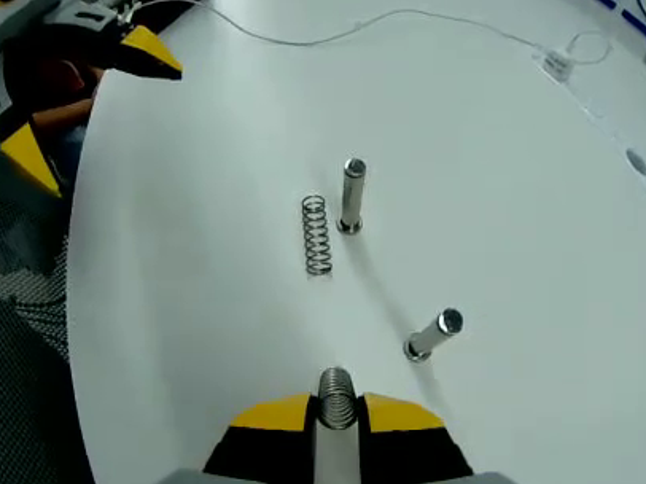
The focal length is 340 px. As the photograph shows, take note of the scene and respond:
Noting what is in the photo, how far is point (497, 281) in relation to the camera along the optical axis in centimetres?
20.2

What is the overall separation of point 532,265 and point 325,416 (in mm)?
182

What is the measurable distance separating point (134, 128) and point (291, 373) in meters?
0.273

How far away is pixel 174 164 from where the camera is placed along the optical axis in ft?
0.839

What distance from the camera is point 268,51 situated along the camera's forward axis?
0.341 meters

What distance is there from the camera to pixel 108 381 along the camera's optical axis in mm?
171

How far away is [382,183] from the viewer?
241 millimetres

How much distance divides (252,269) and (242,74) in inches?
8.96

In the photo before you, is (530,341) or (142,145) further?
(142,145)

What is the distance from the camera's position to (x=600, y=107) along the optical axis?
1.039ft

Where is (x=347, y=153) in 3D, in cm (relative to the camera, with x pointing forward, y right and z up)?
(25.7, 1.9, 6.9)

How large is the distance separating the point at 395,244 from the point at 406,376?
0.086 metres

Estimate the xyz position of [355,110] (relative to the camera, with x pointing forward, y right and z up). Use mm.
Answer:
(284, 28, 117)

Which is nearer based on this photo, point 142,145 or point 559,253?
point 559,253

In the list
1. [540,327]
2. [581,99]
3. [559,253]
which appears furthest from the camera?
[581,99]

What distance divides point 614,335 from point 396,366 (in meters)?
0.178

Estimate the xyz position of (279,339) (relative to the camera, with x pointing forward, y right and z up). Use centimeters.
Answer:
(18.8, -2.6, -5.7)

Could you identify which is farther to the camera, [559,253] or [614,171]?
[614,171]

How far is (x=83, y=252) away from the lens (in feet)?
0.710

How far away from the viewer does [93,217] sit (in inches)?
9.15

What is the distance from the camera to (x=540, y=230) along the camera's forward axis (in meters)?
0.221

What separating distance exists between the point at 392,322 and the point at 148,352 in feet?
0.497

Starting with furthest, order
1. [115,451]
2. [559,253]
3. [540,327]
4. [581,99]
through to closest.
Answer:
[581,99]
[559,253]
[540,327]
[115,451]
